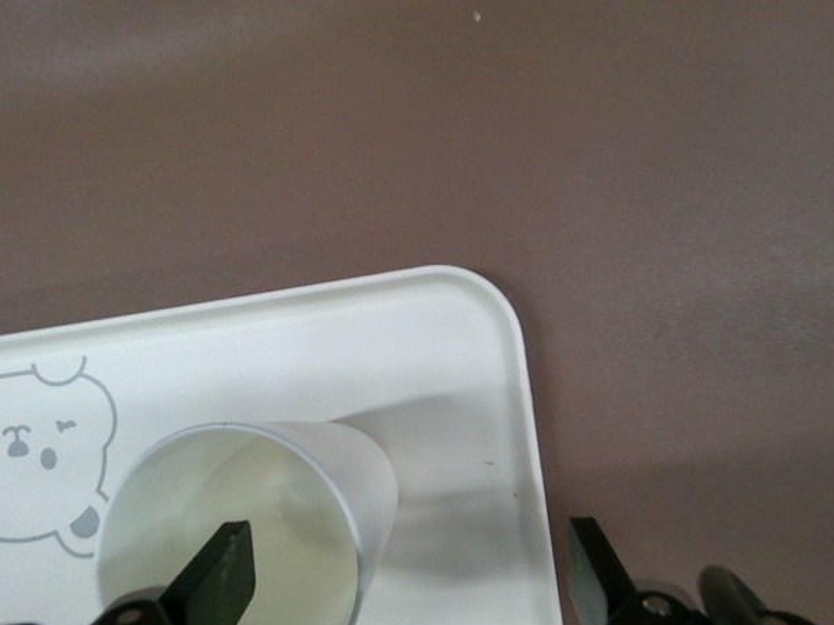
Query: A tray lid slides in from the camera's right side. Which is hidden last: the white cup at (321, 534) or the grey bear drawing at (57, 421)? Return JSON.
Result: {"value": "the grey bear drawing"}
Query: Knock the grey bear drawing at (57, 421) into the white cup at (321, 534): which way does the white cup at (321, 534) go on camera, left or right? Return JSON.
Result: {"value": "right"}
